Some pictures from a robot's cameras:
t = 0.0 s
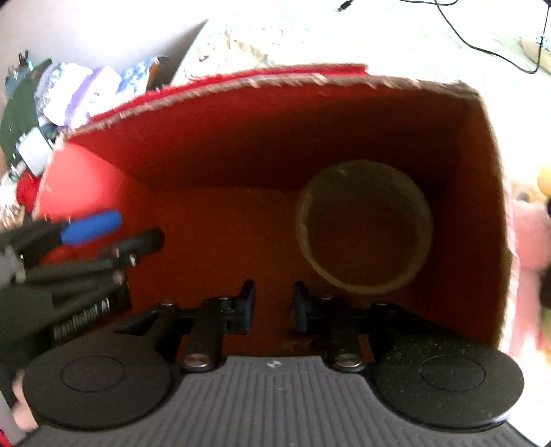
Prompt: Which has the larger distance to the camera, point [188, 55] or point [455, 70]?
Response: Point [188, 55]

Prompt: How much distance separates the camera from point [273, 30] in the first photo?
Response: 293 mm

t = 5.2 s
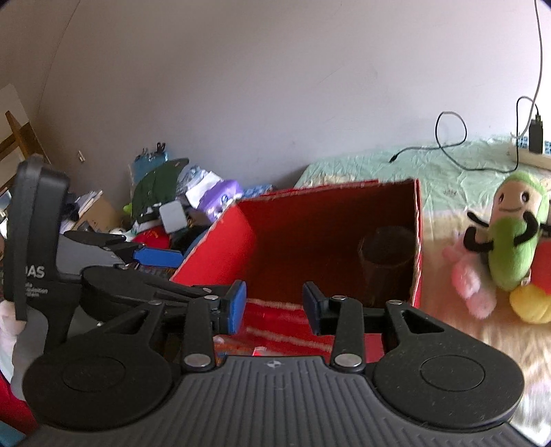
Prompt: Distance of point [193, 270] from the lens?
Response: 352 mm

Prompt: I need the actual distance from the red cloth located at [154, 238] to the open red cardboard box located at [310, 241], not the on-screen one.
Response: 512 mm

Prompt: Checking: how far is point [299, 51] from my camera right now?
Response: 561 mm

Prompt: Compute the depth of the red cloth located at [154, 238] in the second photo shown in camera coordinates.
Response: 708 mm

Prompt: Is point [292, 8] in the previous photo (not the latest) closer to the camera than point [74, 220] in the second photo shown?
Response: Yes

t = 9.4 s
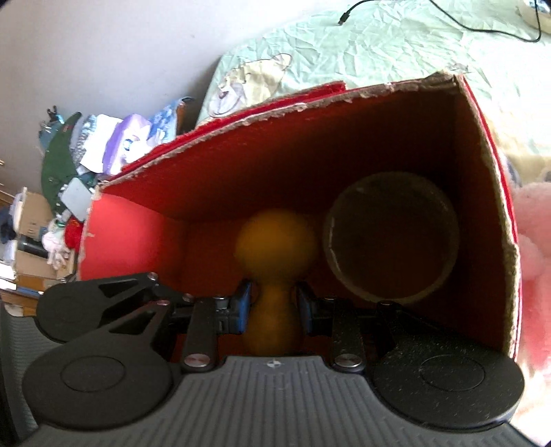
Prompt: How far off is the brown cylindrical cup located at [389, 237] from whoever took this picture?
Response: 185 mm

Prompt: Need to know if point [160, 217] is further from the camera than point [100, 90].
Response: No

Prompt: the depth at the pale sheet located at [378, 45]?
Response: 256 mm

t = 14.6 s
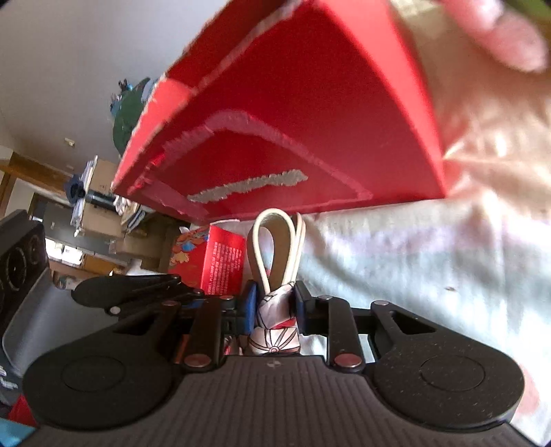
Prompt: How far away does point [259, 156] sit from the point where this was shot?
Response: 128 mm

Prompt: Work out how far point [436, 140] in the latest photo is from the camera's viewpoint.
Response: 125 mm

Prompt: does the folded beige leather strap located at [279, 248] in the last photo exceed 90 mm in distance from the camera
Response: Yes

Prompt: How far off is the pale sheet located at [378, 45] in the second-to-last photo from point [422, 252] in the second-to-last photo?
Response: 271 mm

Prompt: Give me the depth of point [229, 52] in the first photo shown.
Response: 301 mm

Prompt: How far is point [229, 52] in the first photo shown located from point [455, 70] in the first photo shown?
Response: 298 mm

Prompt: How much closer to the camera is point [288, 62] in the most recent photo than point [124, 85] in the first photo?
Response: 320 mm

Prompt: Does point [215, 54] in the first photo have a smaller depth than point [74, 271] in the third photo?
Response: Yes

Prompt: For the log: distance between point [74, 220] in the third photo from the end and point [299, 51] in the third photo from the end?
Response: 1131 mm

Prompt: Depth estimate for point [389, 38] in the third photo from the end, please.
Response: 448 mm

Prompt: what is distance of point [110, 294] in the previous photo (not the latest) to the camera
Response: 127 mm

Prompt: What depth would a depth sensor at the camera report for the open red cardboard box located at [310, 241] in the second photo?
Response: 415 mm

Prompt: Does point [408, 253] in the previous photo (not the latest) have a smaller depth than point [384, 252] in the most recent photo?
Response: No

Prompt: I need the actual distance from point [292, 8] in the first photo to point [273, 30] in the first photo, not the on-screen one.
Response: 74 mm

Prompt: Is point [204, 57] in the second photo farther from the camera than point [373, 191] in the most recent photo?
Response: Yes

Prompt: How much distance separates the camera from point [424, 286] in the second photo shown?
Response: 294 mm

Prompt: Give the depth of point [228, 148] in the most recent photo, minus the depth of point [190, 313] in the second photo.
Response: 48 mm

